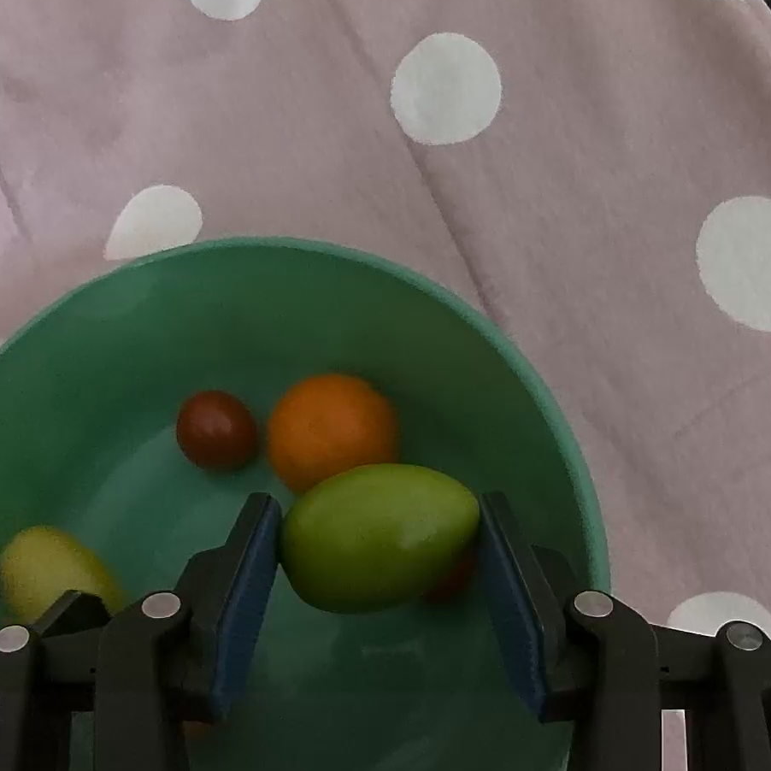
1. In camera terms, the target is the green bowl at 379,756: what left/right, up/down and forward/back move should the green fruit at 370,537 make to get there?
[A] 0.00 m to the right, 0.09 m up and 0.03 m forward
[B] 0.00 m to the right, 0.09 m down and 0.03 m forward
B
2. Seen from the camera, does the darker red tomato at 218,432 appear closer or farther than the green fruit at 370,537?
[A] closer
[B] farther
B
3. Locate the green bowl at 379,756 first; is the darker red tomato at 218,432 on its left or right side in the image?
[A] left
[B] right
A
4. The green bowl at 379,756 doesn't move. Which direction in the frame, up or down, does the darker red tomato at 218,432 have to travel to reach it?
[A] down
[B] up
A
